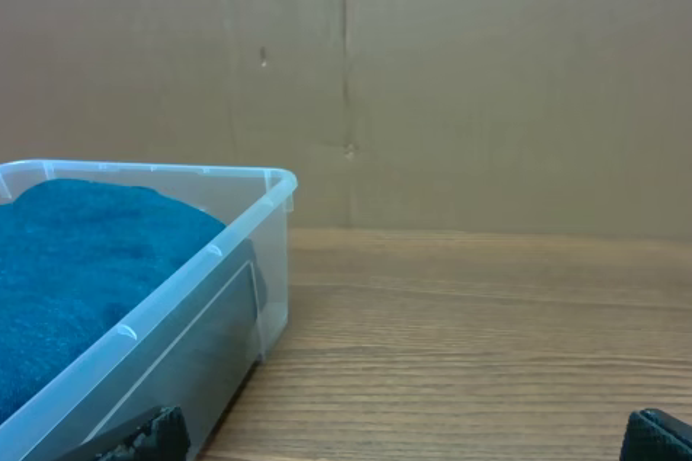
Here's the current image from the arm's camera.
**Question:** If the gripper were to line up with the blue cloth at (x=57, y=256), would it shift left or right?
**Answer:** For the blue cloth at (x=57, y=256), it's left.

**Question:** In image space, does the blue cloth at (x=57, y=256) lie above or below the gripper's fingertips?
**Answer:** The blue cloth at (x=57, y=256) appears above the gripper's fingertips in the shot.

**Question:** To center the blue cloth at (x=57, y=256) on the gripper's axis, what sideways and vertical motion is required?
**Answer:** It's 22.5 cm to the left and 5.2 cm down.

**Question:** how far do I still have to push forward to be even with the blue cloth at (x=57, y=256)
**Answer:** 20.1 cm more.

